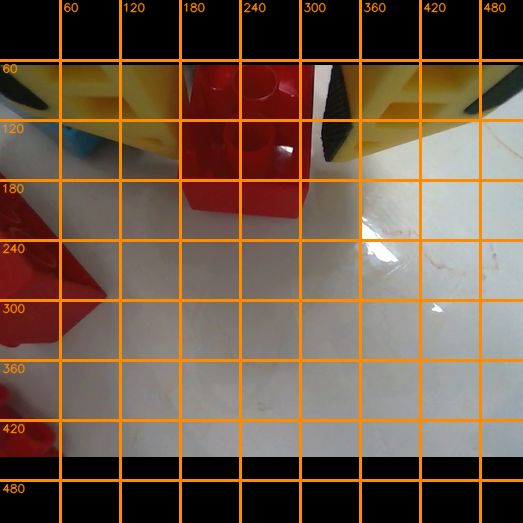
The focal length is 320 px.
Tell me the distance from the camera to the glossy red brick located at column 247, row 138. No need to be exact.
The picture puts the glossy red brick located at column 247, row 138 at a depth of 0.08 meters.
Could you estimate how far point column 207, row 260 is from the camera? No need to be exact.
The camera's distance to point column 207, row 260 comes out to 0.10 meters.
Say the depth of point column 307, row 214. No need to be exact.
Along the camera's viewing axis, point column 307, row 214 is 0.10 meters out.
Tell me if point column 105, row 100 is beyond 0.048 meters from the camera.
Yes.
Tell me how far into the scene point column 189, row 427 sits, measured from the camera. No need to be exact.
Looking through the camera, point column 189, row 427 is about 0.08 meters away.
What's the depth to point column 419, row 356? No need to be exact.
The range from the camera to point column 419, row 356 is 0.09 meters.
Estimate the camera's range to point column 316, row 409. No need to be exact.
The scene depth at point column 316, row 409 is 0.09 meters.
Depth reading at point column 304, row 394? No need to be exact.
Point column 304, row 394 has a depth from the camera of 0.09 meters.
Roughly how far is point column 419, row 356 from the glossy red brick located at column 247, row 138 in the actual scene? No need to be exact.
The 3D distance between point column 419, row 356 and the glossy red brick located at column 247, row 138 comes to 0.08 meters.
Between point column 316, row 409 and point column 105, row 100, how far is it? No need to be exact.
distance from point column 105, row 100 to point column 316, row 409 is roughly 0.09 meters
